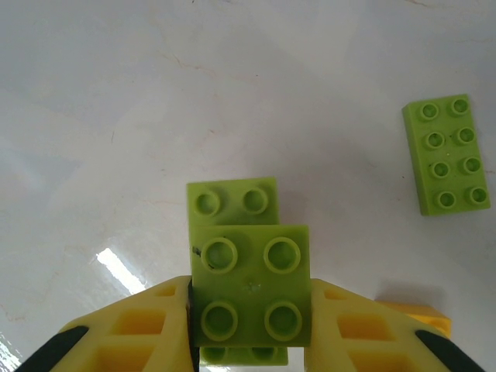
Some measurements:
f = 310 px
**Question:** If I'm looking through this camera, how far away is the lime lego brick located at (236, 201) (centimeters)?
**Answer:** 8.9

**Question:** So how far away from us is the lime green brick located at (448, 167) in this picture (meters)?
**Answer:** 0.159

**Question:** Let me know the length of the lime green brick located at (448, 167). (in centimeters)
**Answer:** 6.2

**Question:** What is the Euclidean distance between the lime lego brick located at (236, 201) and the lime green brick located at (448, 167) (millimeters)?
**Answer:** 130

